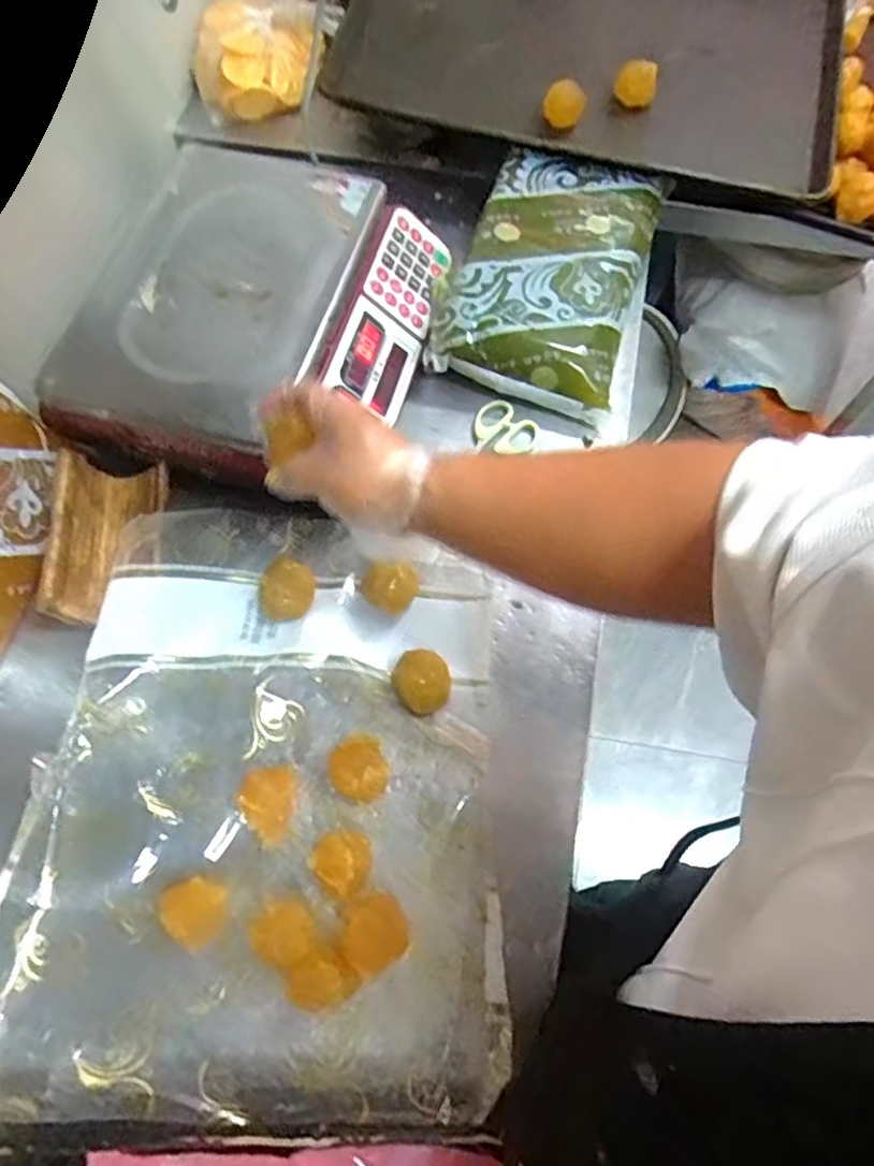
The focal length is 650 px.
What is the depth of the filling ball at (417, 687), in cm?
56.0
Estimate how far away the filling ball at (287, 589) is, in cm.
59.3
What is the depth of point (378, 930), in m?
0.480
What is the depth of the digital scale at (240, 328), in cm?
67.1
